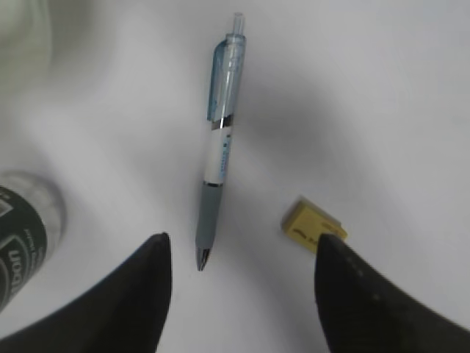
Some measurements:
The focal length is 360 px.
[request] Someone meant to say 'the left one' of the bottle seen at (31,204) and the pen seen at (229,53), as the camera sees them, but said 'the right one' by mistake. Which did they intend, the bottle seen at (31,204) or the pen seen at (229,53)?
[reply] The bottle.
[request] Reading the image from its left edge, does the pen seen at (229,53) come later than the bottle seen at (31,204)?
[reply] Yes.
